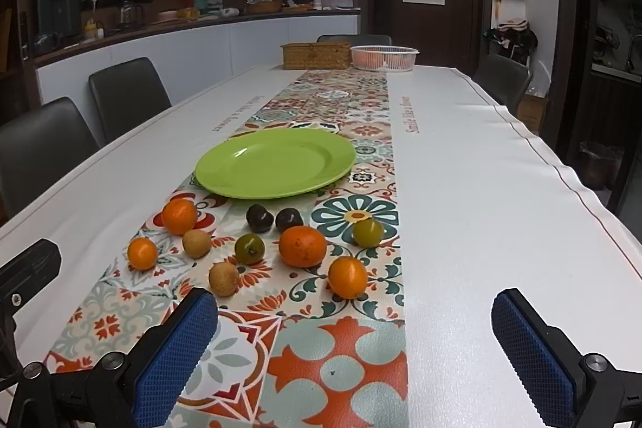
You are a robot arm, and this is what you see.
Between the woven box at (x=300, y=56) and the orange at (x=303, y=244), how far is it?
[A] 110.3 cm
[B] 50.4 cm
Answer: A
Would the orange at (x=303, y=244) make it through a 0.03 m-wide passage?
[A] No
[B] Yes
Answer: A
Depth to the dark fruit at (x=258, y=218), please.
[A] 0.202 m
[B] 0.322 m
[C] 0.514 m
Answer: B
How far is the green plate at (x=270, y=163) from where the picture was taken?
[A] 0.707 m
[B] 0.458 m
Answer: B
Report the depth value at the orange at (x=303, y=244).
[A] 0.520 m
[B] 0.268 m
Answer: B
